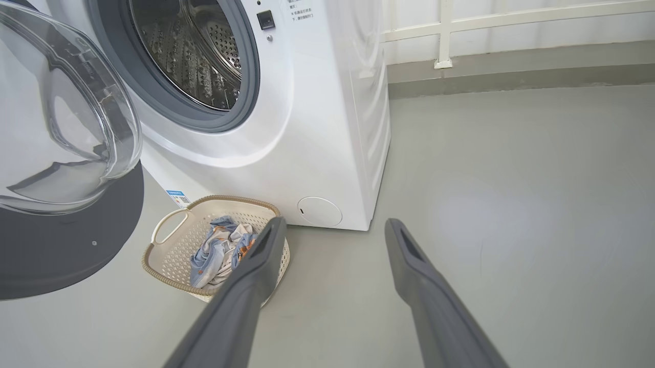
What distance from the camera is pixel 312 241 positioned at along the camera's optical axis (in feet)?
1.951

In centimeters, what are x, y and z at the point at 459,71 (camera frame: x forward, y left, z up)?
(93.7, -50.0, 42.2)

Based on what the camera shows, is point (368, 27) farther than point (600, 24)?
No

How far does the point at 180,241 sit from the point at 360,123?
478mm

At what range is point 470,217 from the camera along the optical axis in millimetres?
538

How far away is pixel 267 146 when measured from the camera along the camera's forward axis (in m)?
0.475

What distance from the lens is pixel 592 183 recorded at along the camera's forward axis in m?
0.522

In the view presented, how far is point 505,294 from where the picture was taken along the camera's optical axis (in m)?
0.410

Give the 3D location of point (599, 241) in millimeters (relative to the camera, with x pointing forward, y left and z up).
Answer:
(429, -489, -102)

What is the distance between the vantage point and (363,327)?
426 millimetres

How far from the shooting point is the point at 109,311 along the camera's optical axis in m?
0.580

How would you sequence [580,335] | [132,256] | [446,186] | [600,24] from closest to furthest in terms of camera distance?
[580,335] < [446,186] < [132,256] < [600,24]

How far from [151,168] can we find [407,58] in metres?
1.020

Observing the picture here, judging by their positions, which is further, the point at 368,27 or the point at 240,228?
the point at 240,228

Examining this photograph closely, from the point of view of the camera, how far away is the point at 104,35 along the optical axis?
1.362 ft

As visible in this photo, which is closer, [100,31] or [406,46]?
[100,31]

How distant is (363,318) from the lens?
1.438 ft

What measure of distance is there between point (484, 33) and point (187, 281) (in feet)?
4.278

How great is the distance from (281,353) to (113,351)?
0.376m

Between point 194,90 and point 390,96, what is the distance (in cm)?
73.3

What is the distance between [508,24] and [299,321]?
1150 mm

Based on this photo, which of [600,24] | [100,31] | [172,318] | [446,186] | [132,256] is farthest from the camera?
[600,24]

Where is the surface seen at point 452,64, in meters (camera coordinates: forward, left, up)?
(1.008, -0.507, 0.485)
